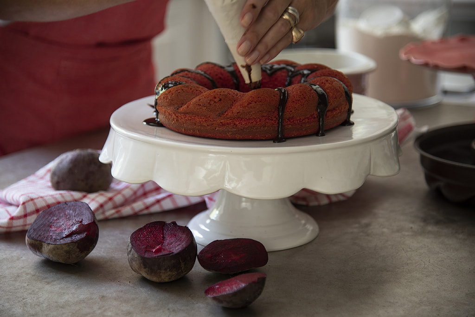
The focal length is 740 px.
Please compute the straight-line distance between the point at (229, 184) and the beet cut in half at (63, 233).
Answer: about 0.188 m
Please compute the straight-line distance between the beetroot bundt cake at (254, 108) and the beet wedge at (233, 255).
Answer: about 0.150 m
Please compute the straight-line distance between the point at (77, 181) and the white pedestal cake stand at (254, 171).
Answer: about 0.296 m
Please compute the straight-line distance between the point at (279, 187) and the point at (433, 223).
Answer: about 0.265 m
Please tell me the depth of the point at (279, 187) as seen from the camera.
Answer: about 0.728 m
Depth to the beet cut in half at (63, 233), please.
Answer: about 0.777 m
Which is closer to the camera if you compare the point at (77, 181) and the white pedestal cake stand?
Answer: the white pedestal cake stand
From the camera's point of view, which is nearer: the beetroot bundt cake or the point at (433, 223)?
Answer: the beetroot bundt cake
